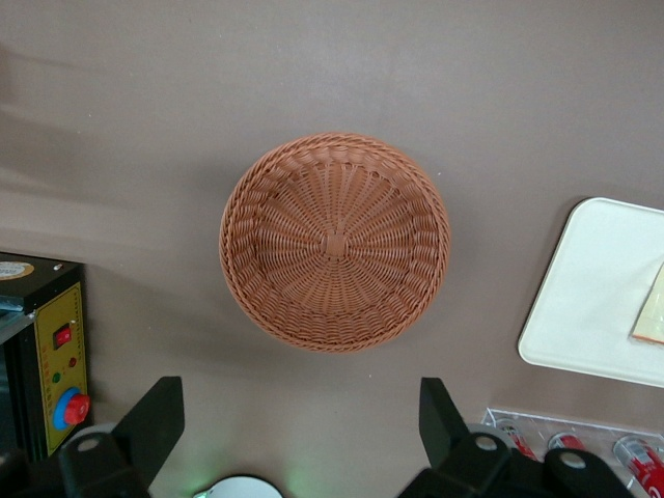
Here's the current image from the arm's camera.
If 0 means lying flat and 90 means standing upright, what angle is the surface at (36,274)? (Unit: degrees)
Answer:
About 90 deg
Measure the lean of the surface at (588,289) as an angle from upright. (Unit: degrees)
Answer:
About 90 deg
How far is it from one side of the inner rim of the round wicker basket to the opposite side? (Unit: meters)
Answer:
About 0.275 m
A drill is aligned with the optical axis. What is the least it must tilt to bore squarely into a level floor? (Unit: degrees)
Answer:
About 18 deg
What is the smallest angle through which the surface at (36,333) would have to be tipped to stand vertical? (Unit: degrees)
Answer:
About 4 deg
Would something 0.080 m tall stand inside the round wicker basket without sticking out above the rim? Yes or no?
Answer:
No
